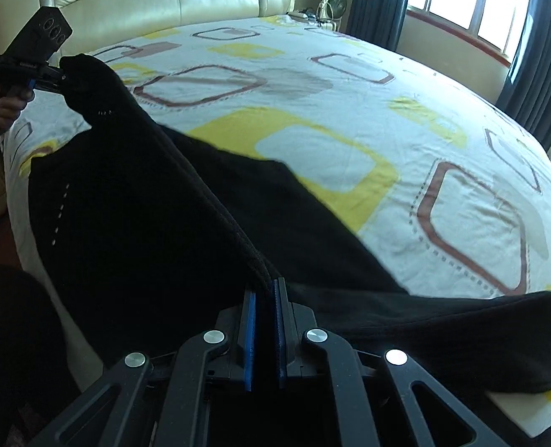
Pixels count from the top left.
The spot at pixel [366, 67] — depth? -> 0.67 m
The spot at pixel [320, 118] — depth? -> 0.38 m
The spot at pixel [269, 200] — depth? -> 0.23 m
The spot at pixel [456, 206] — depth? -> 0.29 m
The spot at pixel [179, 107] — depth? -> 0.36 m
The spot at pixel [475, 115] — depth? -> 0.63 m
